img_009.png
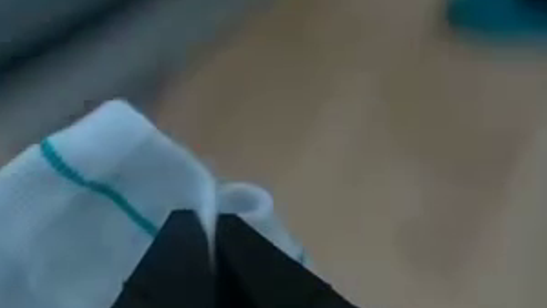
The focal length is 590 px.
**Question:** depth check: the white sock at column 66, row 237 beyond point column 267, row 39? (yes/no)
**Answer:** no

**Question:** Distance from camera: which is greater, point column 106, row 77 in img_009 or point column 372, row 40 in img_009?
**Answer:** Of point column 106, row 77 in img_009 and point column 372, row 40 in img_009, the one sitting further away is point column 372, row 40 in img_009.

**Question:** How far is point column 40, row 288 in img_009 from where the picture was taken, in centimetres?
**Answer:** From where the picture was taken, point column 40, row 288 in img_009 is about 12.1 cm away.

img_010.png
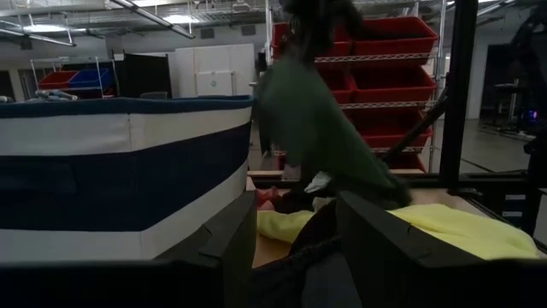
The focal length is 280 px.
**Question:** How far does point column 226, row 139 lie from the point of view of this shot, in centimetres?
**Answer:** Seen from the camera, point column 226, row 139 lies at a depth of 23.1 cm.

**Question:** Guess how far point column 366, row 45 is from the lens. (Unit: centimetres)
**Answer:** The camera sees point column 366, row 45 at a depth of 97.7 cm.

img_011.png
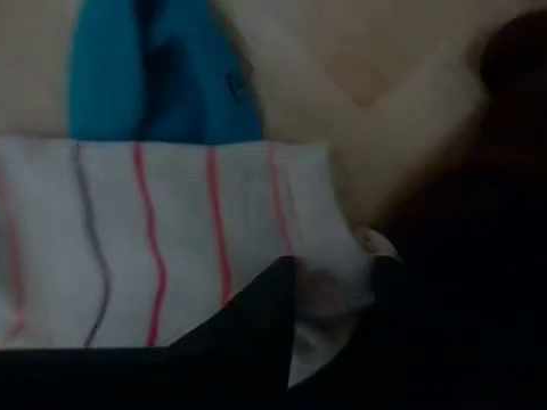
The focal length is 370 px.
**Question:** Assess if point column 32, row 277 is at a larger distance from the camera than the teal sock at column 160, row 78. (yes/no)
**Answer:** yes

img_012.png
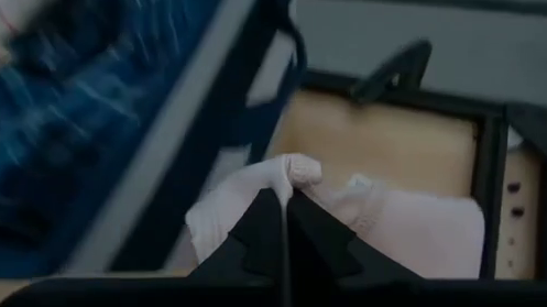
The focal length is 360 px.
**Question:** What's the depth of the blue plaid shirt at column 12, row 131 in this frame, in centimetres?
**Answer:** From the lens, the blue plaid shirt at column 12, row 131 is about 19.3 cm away.

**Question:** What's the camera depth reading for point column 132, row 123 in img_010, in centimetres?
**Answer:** Point column 132, row 123 in img_010 is at a depth of 15.8 cm.

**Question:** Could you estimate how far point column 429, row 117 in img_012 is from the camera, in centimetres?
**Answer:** Measured from the camera, point column 429, row 117 in img_012 is 39.7 cm away.

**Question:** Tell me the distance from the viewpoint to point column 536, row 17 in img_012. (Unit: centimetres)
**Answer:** The z-distance from the camera to point column 536, row 17 in img_012 is 148.4 cm.

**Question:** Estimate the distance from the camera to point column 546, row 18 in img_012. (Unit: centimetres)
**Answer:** The depth at point column 546, row 18 in img_012 is 147.5 cm.

